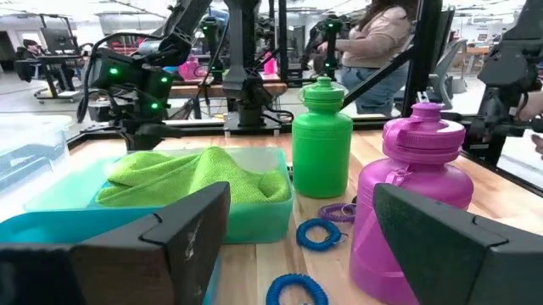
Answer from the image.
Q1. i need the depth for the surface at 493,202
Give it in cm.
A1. 42.4

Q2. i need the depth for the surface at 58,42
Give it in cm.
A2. 352.0

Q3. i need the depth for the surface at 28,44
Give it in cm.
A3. 352.3

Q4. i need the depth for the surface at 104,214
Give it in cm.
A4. 28.7

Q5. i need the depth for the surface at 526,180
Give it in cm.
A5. 49.1

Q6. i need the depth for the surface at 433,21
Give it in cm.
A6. 72.2

